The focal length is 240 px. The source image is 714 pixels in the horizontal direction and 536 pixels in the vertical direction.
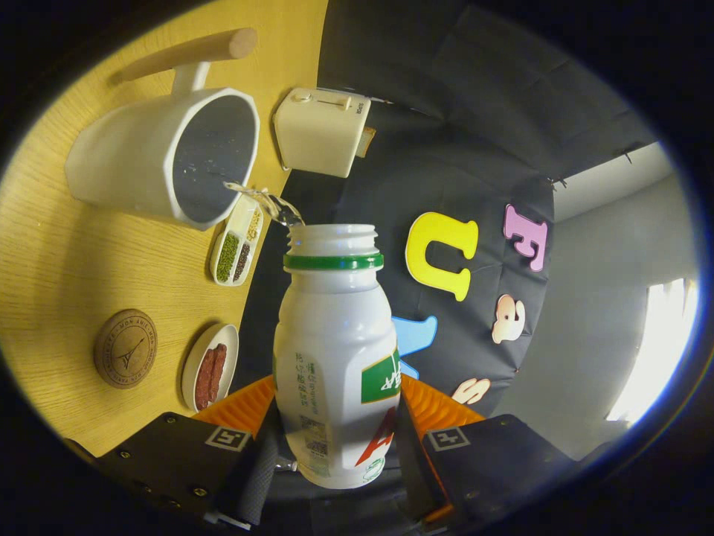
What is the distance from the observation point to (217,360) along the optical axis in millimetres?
373

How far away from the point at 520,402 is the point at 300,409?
59.73 inches

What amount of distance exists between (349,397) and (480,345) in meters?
0.991

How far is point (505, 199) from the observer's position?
3.161ft

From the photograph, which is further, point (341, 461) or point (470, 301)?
point (470, 301)

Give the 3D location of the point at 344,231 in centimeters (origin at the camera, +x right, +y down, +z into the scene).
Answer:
(-0.4, -1.5, 8.9)

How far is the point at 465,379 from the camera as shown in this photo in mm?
849

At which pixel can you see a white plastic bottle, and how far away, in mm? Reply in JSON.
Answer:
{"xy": [335, 350], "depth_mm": 83}

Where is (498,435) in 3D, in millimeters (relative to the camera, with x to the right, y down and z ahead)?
(54, 69, 56)

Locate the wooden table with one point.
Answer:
[84,260]

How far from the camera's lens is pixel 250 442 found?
0.194 feet

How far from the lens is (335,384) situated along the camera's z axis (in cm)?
8.1

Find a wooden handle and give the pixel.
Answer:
(193, 52)

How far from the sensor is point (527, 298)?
3.165 feet

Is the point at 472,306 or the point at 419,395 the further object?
the point at 472,306

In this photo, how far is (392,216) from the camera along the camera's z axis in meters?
0.819

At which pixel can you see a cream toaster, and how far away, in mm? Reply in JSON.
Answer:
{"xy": [322, 130], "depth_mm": 381}

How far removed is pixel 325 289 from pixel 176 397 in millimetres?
416

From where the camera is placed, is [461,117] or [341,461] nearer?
[341,461]

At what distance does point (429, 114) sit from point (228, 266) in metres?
1.108

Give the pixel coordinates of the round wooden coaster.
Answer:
(125, 348)

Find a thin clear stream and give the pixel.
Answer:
[266,201]

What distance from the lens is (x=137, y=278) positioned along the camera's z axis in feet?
0.553
